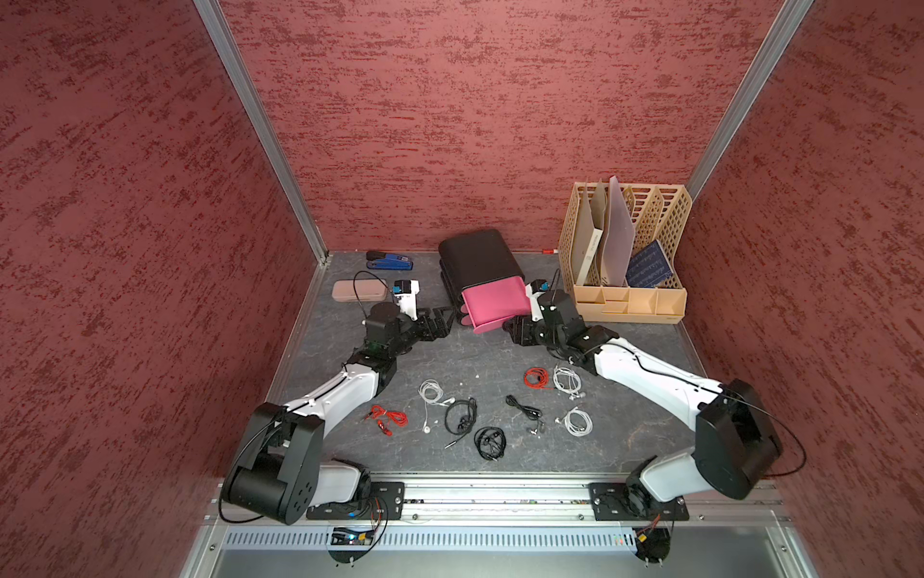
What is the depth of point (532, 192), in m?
1.08
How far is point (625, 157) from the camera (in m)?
0.99
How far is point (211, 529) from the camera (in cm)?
72.5
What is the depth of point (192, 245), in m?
0.69
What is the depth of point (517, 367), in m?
0.96
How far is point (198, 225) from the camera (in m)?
0.71
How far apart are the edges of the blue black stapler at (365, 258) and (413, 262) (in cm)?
15.6
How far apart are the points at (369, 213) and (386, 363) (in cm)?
63.2
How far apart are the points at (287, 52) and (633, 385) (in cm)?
99.1
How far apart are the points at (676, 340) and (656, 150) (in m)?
0.55
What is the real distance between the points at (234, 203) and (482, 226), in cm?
69.0
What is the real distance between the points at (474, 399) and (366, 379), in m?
0.37
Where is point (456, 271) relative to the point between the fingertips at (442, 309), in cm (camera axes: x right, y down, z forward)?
3.1, -9.9, 10.7
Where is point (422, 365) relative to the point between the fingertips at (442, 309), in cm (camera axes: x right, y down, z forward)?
-6.3, 16.2, 10.2
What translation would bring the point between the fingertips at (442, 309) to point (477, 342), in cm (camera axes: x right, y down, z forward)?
9.0, 10.5, 14.7
